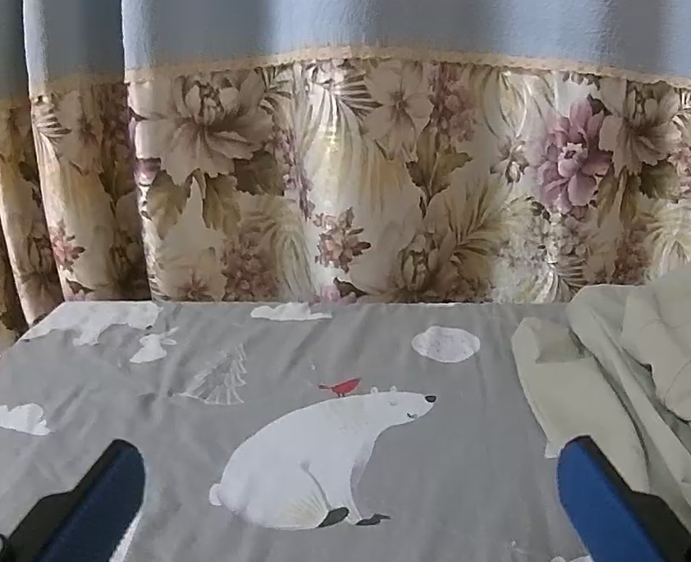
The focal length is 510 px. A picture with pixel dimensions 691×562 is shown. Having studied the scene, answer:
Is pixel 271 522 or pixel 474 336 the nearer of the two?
pixel 271 522

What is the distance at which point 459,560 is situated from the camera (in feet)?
0.759

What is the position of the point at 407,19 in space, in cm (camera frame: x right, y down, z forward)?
(6.0, -25.4, 44.2)

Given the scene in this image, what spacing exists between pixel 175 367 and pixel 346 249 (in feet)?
0.665

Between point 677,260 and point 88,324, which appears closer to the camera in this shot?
point 88,324

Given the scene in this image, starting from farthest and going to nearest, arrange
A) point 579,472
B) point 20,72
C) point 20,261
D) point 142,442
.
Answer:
point 20,261
point 20,72
point 142,442
point 579,472

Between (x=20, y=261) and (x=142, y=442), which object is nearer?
(x=142, y=442)

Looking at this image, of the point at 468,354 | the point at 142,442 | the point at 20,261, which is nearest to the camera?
the point at 142,442

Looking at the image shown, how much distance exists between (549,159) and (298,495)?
16.95 inches

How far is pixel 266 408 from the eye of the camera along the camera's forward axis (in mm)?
359

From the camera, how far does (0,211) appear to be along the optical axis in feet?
1.679

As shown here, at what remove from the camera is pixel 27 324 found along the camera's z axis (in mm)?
594

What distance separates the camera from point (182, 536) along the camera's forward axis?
9.79 inches

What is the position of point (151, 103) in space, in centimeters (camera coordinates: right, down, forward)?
(-19.5, -18.0, 46.1)

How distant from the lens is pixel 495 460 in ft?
0.981

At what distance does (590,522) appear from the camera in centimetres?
8.3

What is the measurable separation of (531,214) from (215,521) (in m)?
0.467

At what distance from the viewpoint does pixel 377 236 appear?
1.651ft

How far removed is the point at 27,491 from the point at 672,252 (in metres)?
0.745

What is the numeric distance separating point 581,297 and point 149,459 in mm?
364

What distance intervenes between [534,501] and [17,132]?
2.084 ft

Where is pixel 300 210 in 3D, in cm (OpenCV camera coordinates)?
(-5.0, -7.8, 55.5)

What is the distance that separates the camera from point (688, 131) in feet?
1.674
